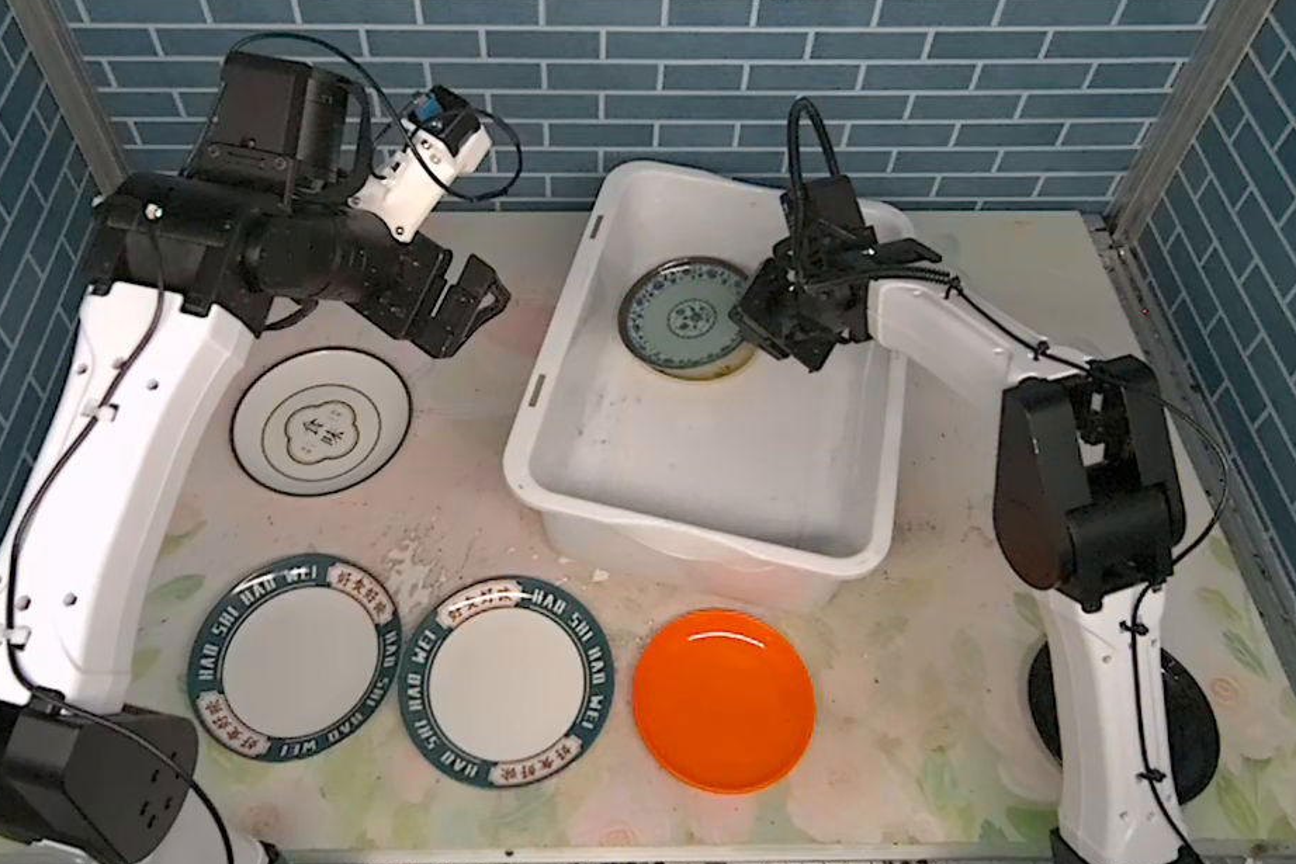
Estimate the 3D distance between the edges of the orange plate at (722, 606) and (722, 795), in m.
0.153
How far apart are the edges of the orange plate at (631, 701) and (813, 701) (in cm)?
15.3
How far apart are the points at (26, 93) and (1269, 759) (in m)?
1.286
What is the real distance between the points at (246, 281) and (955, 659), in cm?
70.5
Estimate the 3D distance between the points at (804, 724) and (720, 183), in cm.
53.4
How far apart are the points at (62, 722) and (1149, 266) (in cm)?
124.1
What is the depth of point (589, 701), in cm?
86.0
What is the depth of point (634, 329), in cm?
110.2
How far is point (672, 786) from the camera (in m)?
0.831
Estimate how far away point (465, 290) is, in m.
0.638
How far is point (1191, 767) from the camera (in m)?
0.824
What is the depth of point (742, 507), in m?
0.991
